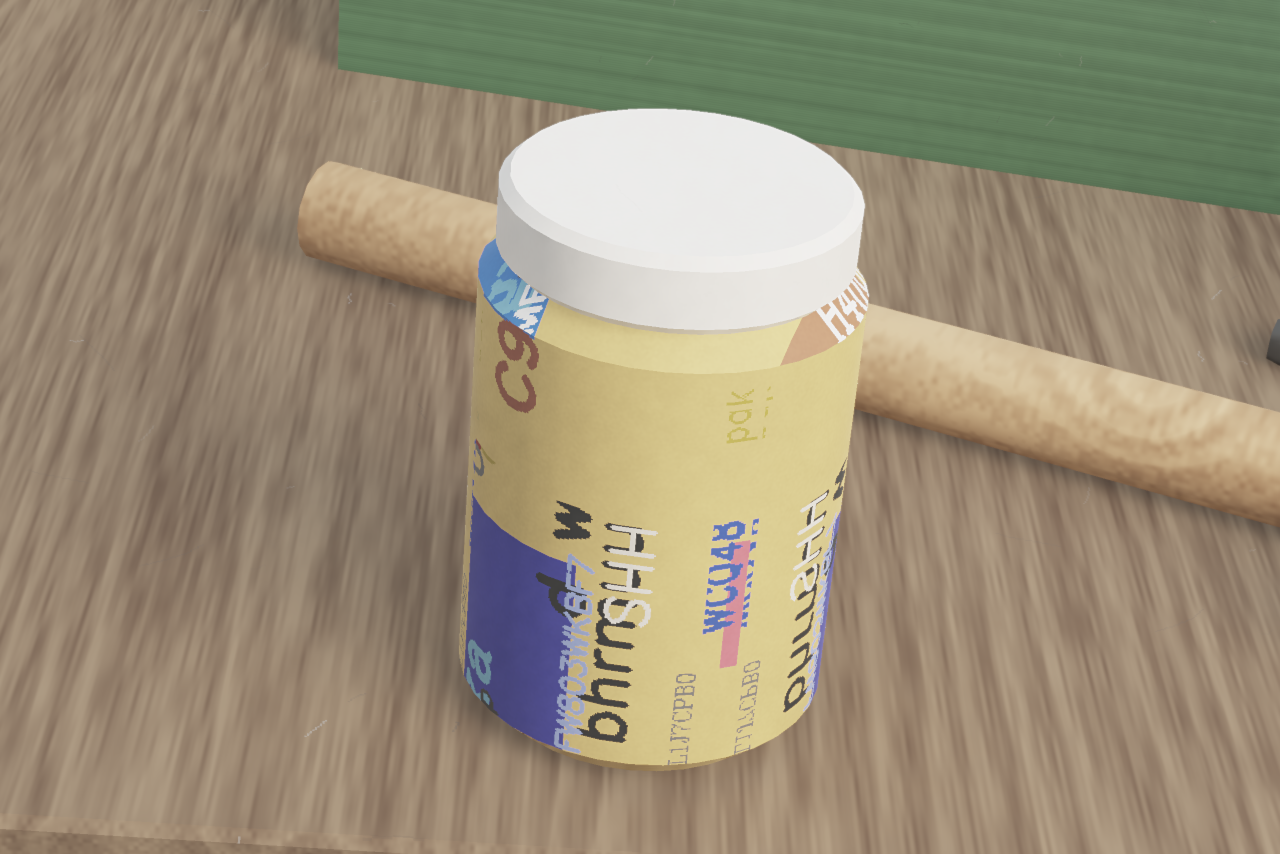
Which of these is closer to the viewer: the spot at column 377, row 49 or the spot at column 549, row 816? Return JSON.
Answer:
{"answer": "spot at column 549, row 816"}
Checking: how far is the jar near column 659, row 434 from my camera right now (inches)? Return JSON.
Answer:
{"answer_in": 18.6}
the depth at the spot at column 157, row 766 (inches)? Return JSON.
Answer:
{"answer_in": 19.9}
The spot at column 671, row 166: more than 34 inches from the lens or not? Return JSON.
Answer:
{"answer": false}
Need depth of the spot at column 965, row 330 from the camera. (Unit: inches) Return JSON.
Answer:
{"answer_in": 24.7}
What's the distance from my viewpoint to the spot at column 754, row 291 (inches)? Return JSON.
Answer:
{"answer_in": 18.3}
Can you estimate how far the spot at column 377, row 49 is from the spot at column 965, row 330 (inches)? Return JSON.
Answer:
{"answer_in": 9.4}
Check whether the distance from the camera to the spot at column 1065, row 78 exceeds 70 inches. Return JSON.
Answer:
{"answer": false}
